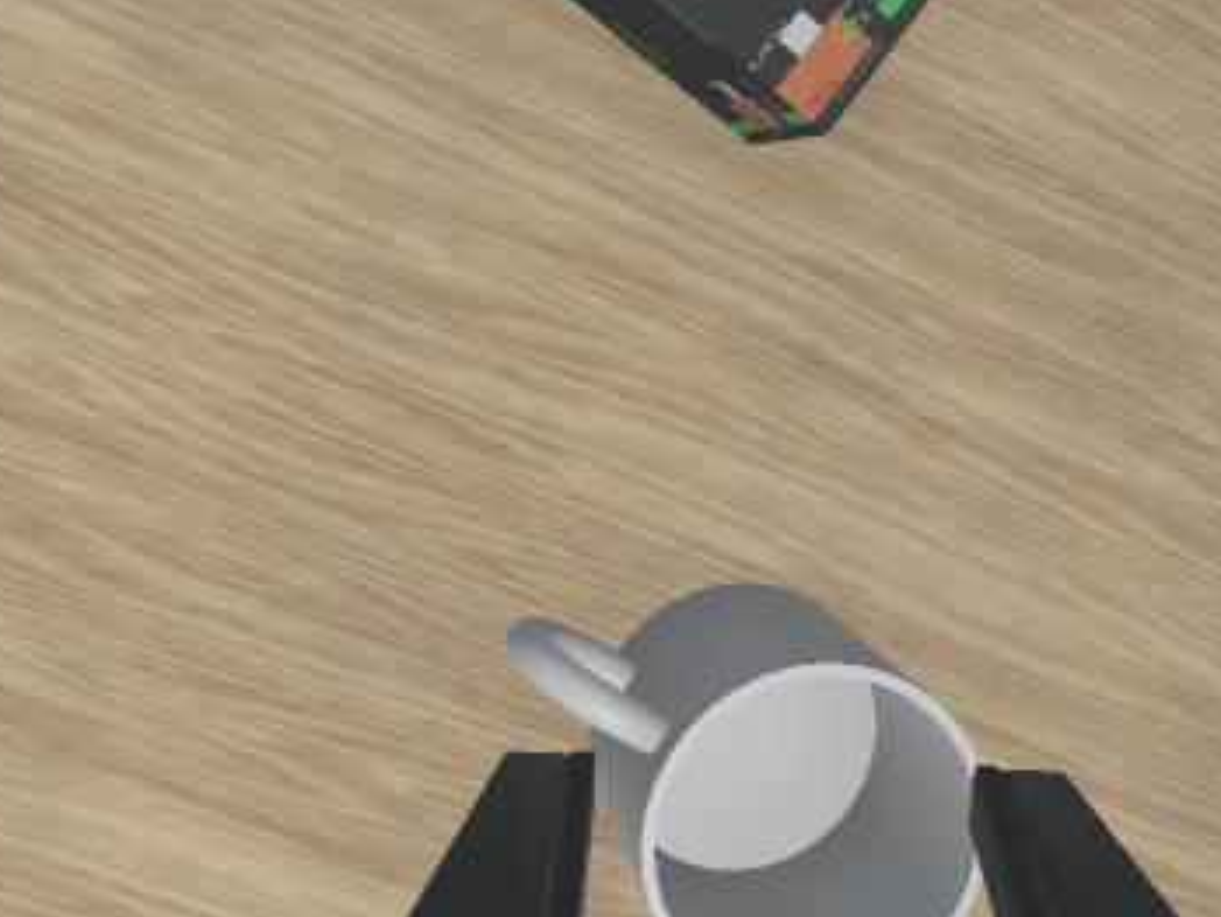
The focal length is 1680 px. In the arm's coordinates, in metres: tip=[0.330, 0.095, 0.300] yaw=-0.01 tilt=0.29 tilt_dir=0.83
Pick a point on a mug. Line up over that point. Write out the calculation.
Mug: at (778, 796)
Spot straight below the gripper: (513, 423)
Error right in the picture: about 0.074 m
Error up in the picture: about -0.099 m
Picture right, in the arm's axes = (cos(yaw), sin(yaw)) = (cos(-0.01), sin(-0.01)) = (1.000, -0.010)
Picture up, in the arm's axes = (-sin(yaw), cos(yaw)) = (0.010, 1.000)
Move = error right * picture right + error up * picture up = 0.074 * (1.000, -0.010) + (-0.099) * (0.010, 1.000) = (0.073, -0.100) m
Goal = tip + move = (0.330, 0.095) + (0.073, -0.100) = (0.403, -0.005) m
Distance to move = sqrt(0.073^2 + (-0.100)^2) = 0.124 m
Lined up before moving (within 0.02 m)? 0.124 >= 0.02, so no
